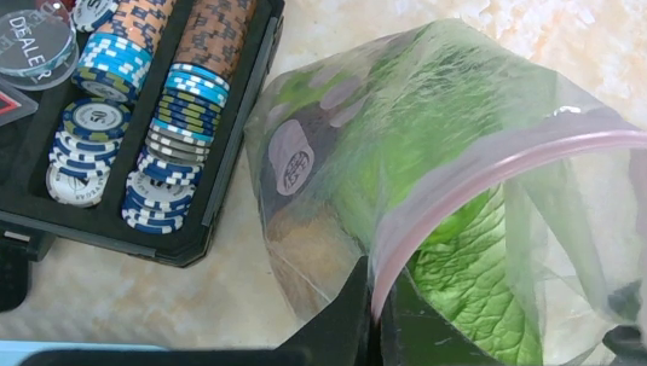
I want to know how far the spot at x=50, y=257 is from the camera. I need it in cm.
37.1 centimeters

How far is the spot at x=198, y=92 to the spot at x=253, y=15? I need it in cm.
7.7 centimeters

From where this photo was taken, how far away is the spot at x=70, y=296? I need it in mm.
367 millimeters

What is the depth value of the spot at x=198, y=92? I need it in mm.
342 millimeters

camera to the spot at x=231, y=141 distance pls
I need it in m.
0.356 meters

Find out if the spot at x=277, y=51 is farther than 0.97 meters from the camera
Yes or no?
no

